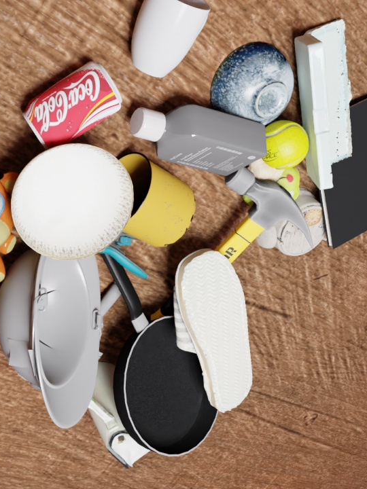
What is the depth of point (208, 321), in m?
0.908
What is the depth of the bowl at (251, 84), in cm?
80.9
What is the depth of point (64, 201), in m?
0.713
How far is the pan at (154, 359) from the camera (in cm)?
92.4
